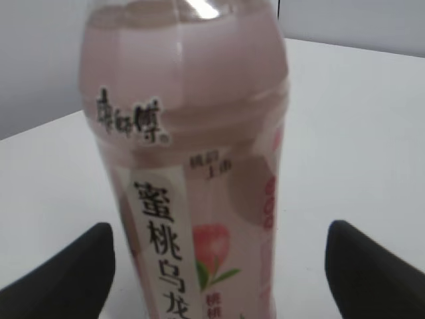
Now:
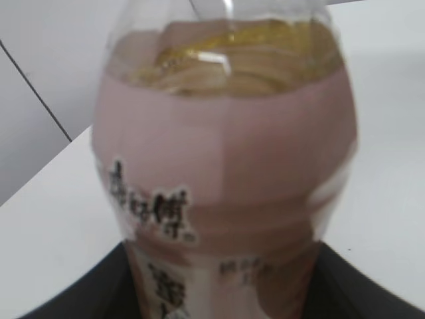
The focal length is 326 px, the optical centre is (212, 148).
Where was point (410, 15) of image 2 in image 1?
out of view
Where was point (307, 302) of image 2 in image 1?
on the gripper
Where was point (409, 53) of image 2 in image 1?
out of view
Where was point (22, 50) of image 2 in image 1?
out of view
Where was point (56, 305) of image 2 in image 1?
on the gripper
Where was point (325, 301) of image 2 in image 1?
on the gripper
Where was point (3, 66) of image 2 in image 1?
out of view
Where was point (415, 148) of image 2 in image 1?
out of view
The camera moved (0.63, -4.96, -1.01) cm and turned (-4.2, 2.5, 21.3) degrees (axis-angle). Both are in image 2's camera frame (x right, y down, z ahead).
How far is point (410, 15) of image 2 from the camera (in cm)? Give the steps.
Match in image 1: out of view, so can't triangulate
Estimated depth ≈ 39.4 cm
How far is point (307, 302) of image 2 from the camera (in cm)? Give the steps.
Match in image 1: it moves with the camera, so can't triangulate
Estimated depth ≈ 9.6 cm
